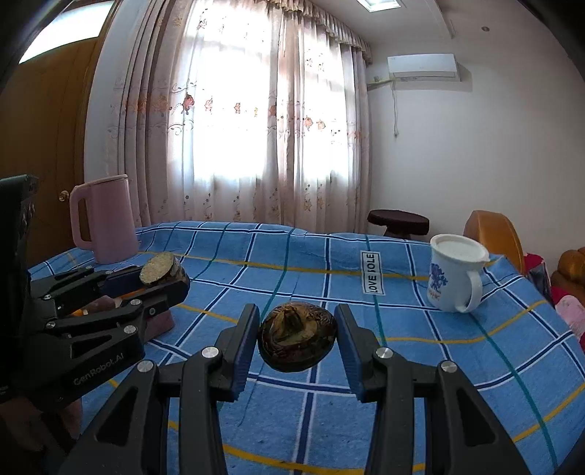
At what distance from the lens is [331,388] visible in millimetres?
172

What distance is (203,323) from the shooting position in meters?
0.257

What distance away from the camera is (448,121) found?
1.607 metres

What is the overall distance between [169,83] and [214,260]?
1128mm

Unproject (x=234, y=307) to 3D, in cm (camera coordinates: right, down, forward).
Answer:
(-8.3, 7.8, 29.7)

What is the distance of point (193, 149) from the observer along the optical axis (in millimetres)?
1050

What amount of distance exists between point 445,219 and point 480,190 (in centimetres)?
51.8

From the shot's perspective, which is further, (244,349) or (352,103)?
(352,103)

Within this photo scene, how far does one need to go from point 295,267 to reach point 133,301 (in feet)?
1.027

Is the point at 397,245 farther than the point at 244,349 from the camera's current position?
Yes

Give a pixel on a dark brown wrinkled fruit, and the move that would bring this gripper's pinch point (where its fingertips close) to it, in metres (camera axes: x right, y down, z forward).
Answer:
(297, 335), offset (0.000, 0.003, -0.029)

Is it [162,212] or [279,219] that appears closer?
[162,212]

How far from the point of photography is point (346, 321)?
0.097m

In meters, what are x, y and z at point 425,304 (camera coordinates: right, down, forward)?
(0.204, 0.082, 0.302)

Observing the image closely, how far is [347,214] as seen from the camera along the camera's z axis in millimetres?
2173

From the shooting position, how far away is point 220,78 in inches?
39.75

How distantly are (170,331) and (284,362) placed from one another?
210 mm

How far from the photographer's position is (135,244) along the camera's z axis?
487 millimetres
